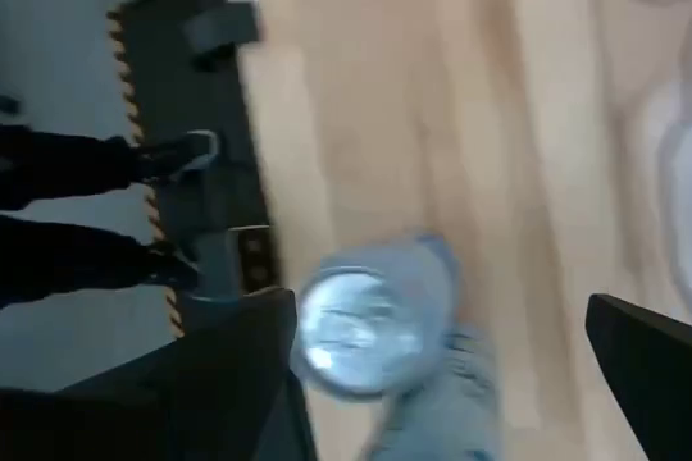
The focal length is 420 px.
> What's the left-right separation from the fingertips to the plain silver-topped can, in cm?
Left by 2.0 centimetres.
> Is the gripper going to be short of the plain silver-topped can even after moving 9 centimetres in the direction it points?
No.
